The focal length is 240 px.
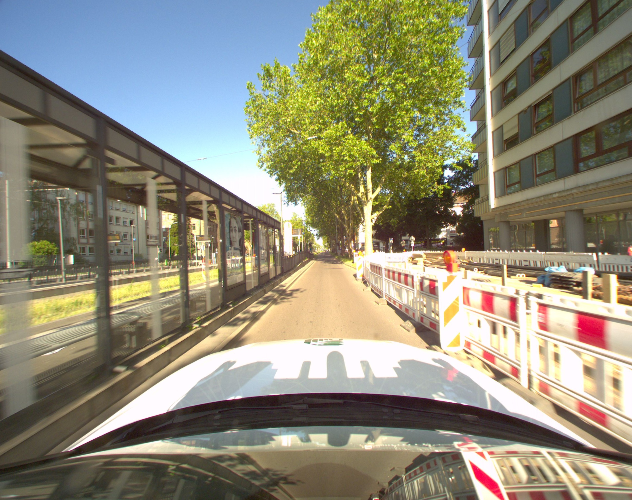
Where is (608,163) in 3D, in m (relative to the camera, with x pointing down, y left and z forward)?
(-3.49, -11.95, 9.82)

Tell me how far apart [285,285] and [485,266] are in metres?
12.4

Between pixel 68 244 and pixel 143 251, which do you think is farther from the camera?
pixel 143 251

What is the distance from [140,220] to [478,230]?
70.6 metres

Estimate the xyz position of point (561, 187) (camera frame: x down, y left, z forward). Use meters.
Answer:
(-3.01, -11.93, 11.71)

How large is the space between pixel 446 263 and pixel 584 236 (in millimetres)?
7325

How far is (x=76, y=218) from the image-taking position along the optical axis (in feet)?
129

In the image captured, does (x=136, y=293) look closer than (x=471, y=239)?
Yes

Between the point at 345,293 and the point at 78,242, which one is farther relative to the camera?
the point at 78,242

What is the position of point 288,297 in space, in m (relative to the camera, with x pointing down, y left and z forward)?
(1.59, 1.06, 7.84)

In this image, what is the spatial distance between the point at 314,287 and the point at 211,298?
5573 millimetres

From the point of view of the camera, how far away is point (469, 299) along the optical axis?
10.9 ft

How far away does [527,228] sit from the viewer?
56.4 ft

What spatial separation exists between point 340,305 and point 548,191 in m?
13.6

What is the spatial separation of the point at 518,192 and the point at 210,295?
17638mm

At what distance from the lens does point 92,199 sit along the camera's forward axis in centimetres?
240

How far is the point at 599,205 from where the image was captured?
10.6 meters

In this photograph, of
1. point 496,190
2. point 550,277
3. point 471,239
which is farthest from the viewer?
point 471,239

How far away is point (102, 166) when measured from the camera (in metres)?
2.44

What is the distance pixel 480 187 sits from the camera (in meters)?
21.9

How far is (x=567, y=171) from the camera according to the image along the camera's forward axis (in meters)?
11.5

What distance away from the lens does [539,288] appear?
851cm

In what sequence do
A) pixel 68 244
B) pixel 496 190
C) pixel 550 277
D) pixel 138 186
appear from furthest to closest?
pixel 68 244, pixel 496 190, pixel 550 277, pixel 138 186
